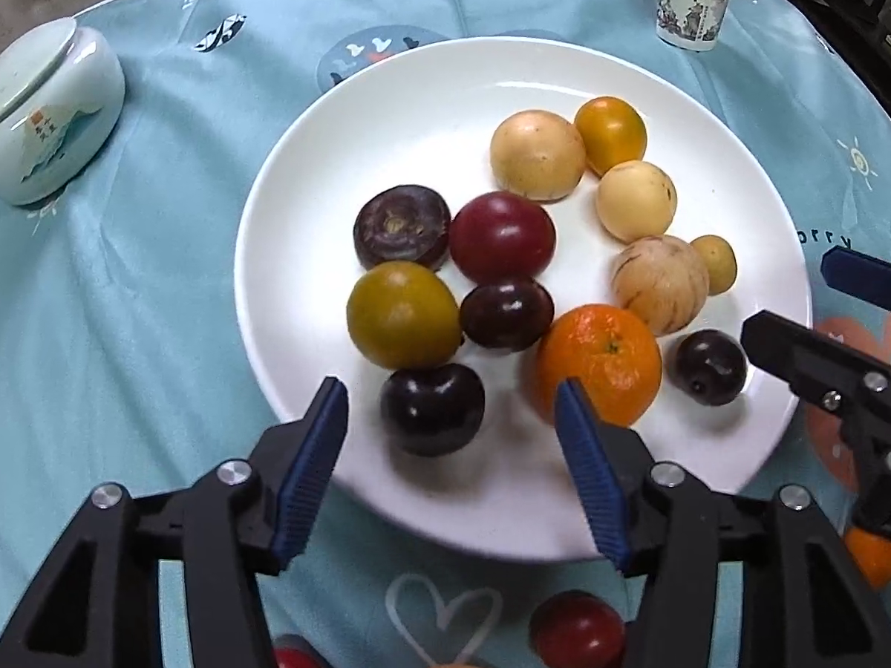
Question: Quick one: tapping the large dark fruit seen at (434, 408) to move it farther from the orange seen at (599, 345). left or right side, as seen in the image?
Answer: right

Question: If someone looked at this image through the back of the sheet, on which side of the orange seen at (599, 345) would they see the large dark fruit seen at (434, 408), left or right?
Answer: right

